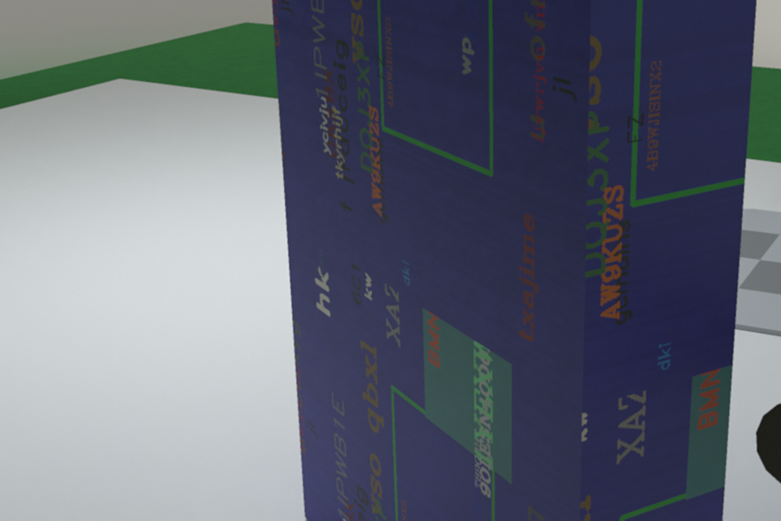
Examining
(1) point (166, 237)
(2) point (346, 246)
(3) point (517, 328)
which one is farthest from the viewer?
(1) point (166, 237)

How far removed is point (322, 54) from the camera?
0.434 m

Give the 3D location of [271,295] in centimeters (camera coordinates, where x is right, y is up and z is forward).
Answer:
(-7.4, -2.2, 78.6)

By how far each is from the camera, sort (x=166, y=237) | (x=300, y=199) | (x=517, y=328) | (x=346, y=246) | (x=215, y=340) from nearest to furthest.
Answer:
1. (x=517, y=328)
2. (x=346, y=246)
3. (x=300, y=199)
4. (x=215, y=340)
5. (x=166, y=237)

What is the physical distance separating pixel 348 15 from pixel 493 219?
0.321 feet

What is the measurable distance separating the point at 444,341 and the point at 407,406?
42 millimetres

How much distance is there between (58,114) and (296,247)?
33.74 inches

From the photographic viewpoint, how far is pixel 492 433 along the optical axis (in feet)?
1.242

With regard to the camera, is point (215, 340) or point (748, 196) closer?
point (215, 340)

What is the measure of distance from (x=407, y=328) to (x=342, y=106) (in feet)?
0.257

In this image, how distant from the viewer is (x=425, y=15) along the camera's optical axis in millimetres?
367

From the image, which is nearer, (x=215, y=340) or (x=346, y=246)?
(x=346, y=246)

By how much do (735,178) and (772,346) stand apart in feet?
1.242

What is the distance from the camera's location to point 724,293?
1.135 ft

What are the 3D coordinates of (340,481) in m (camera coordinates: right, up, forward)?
(-0.020, -0.086, 0.494)

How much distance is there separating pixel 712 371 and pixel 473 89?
0.103 meters

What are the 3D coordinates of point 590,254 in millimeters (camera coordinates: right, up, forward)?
(50, 2, 319)

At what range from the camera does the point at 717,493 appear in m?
0.368

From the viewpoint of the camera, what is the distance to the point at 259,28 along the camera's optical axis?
6717 millimetres

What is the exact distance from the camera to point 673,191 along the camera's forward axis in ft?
1.070

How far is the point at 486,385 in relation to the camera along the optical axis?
37.6 centimetres

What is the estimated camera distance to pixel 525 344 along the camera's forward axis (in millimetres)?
352
